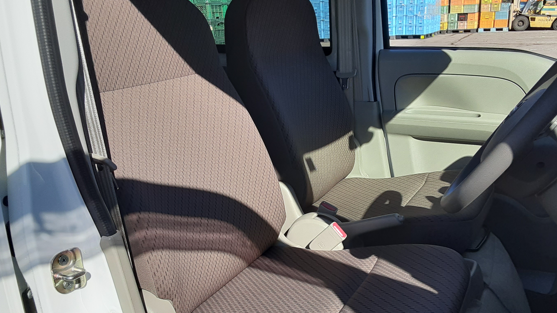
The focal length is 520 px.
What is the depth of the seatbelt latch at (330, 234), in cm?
132.8
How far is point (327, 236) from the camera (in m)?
1.315
